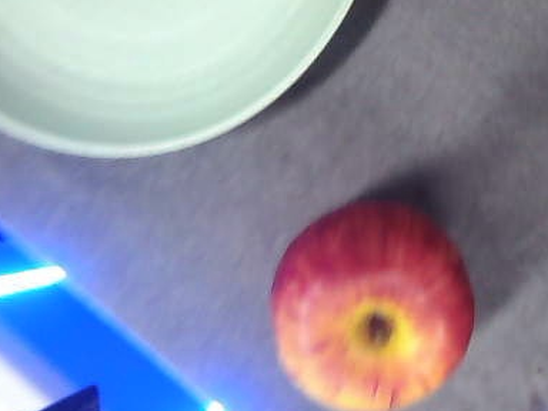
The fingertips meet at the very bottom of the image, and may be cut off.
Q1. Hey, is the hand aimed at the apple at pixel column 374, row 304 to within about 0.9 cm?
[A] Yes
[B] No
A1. B

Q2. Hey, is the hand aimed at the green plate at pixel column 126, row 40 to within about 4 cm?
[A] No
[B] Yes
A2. A

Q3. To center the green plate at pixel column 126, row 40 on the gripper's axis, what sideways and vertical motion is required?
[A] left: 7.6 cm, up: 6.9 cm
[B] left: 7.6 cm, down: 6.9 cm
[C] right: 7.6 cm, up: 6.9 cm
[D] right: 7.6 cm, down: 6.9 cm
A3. A

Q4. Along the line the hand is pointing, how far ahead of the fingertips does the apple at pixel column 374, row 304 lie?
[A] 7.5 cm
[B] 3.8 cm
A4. A

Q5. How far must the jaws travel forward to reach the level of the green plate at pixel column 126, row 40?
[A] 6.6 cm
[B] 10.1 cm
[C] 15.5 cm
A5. C

